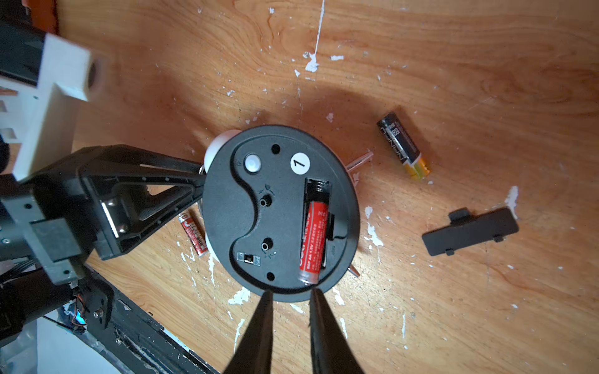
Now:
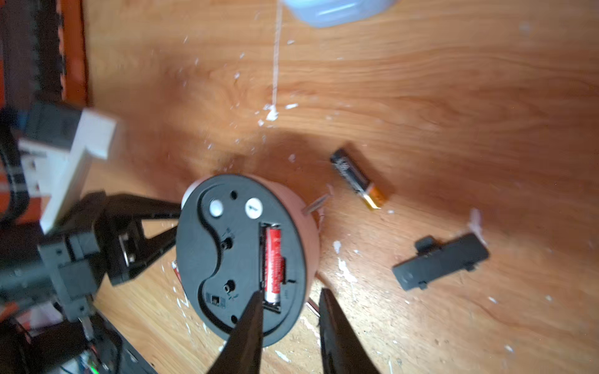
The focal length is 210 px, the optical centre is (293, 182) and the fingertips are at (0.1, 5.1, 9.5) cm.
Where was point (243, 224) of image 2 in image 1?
[285, 180]
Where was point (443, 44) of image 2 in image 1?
[524, 10]
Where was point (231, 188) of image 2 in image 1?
[273, 141]
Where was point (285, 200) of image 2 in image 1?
[337, 156]
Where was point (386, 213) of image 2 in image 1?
[426, 183]
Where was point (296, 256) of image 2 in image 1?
[347, 213]
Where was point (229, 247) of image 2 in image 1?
[268, 204]
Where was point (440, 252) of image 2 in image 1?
[473, 224]
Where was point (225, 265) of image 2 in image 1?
[262, 223]
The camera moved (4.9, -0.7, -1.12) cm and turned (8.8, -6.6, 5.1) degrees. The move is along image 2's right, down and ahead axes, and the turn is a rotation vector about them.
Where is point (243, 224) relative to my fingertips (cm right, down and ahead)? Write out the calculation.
Match in image 1: (285, 180)
Lens distortion: small
With the camera's turn undone = (285, 180) rotated by (-8.8, 6.6, -5.1) degrees = (311, 212)
Parallax in x = 311 − 243 = 68 px
Pixels from centre = 311 − 293 = 18 px
Depth = (focal length × move right − pixels from centre × move ahead) / parallax = (210 × 4.9 − 18 × (-1.12)) / 68 = (1029 − (-20.16)) / 68 = 1049.16 / 68 = 15.4 cm
Right of the camera ≈ -3.7 cm
Down from the camera ≈ 2.9 cm
From the fingertips = (right, down, depth) − fingertips = (-3.7, 2.9, 15.4) − (0.1, 5.1, 9.5) = (-3.8, -2.2, 5.9) cm
Is that point where the fingertips would close? no
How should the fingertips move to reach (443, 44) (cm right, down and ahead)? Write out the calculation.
Match in image 1: (524, 10)
Lens distortion: small
With the camera's turn undone = (524, 10) rotated by (-8.8, 6.6, -5.1) degrees = (535, 20)
Parallax in x = 535 − 443 = 92 px
Pixels from centre = 535 − 293 = 242 px
Depth = (focal length × move right − pixels from centre × move ahead) / parallax = (210 × 4.9 − 242 × (-1.12)) / 92 = (1029 − (-271.04)) / 92 = 1300.04 / 92 = 14.1 cm
Right of the camera ≈ 10.1 cm
Down from the camera ≈ -8.7 cm
From the fingertips = (right, down, depth) − fingertips = (10.1, -8.7, 14.1) − (0.1, 5.1, 9.5) = (10.0, -13.8, 4.6) cm
Is that point where the fingertips would close? no
